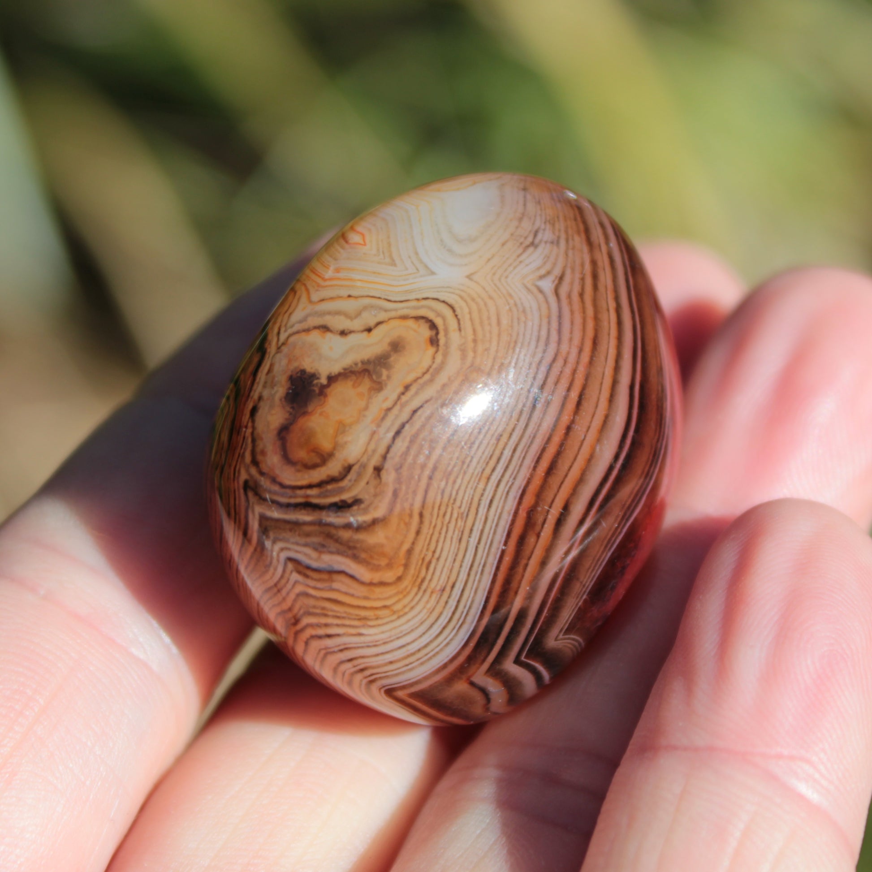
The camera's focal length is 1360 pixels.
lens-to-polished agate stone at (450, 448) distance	9.1 cm.
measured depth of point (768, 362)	11.1 cm.
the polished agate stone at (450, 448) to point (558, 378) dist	0.9 cm.
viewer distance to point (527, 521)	9.2 cm.
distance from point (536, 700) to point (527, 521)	1.7 cm.
